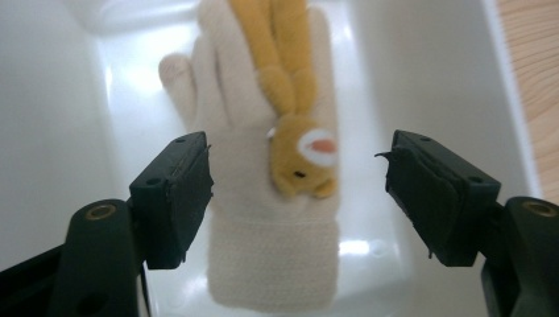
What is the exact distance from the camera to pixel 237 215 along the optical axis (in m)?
0.159

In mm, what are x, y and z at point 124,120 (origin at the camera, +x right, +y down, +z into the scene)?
(-101, -25, 185)

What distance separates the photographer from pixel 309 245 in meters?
0.156

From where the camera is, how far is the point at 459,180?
0.072 m

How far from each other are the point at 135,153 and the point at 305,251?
0.123 meters

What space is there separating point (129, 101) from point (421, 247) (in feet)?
0.714

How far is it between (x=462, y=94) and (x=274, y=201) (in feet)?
0.520

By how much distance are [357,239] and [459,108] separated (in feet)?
0.389

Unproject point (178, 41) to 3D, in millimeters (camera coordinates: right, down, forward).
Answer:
(-67, -77, 188)

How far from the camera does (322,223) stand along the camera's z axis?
159 mm

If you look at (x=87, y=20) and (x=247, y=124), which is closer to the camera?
(x=247, y=124)

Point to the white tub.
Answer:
(435, 73)

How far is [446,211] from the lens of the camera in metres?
0.075

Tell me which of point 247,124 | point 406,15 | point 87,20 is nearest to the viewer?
point 247,124

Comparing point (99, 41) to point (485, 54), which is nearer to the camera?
point (99, 41)

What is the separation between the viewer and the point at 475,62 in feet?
0.677

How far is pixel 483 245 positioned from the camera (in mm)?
72

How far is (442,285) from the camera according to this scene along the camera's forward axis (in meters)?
0.193

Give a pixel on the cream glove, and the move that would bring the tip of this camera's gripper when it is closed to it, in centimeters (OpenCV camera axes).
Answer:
[266,204], offset (-1.2, 2.9, 4.9)
